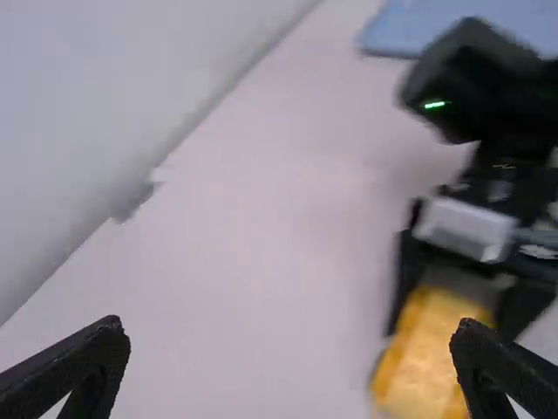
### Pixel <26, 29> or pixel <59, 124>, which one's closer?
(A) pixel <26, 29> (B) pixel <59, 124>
(A) pixel <26, 29>

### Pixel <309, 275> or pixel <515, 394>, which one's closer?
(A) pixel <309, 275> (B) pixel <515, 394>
(B) pixel <515, 394>

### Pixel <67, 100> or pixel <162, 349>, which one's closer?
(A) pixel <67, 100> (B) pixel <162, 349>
(B) pixel <162, 349>

